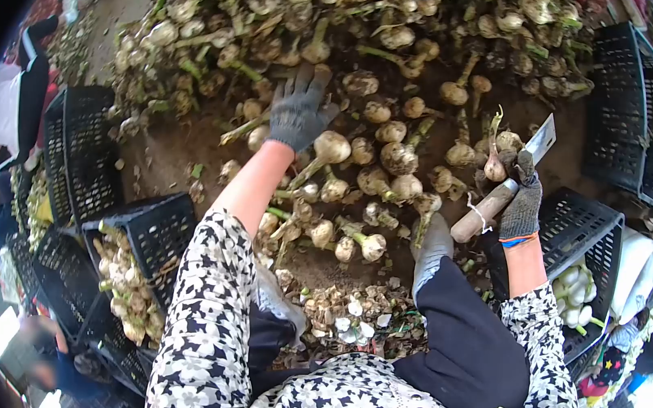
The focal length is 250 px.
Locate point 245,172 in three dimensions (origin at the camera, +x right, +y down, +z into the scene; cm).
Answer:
(-10.1, -4.0, 29.9)

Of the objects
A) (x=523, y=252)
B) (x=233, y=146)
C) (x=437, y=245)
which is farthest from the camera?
(x=233, y=146)

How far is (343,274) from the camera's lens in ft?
1.929

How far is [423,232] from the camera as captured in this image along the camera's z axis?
46.8 cm

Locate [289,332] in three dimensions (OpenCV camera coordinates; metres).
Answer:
(-0.094, 0.303, 0.533)

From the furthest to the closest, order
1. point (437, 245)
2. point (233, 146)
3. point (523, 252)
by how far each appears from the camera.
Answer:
point (233, 146) → point (437, 245) → point (523, 252)

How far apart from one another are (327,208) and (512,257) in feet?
1.240

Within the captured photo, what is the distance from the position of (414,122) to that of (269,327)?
53.2 cm

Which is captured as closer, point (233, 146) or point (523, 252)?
point (523, 252)

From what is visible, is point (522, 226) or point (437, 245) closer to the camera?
point (522, 226)

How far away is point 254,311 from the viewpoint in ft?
1.692

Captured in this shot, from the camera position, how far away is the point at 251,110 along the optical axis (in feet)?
1.474

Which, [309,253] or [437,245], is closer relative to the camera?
[437,245]

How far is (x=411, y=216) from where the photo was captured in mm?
511

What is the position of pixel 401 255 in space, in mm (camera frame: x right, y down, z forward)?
(173, 117, 548)

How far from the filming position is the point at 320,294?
1.954 feet

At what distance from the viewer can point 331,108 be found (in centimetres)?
38.0

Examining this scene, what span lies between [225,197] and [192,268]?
0.313 feet

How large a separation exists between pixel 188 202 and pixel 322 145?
405mm

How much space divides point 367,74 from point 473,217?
304mm

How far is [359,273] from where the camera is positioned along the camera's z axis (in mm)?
573

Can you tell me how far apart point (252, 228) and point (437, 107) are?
0.416 metres

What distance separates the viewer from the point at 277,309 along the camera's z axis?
0.550 metres
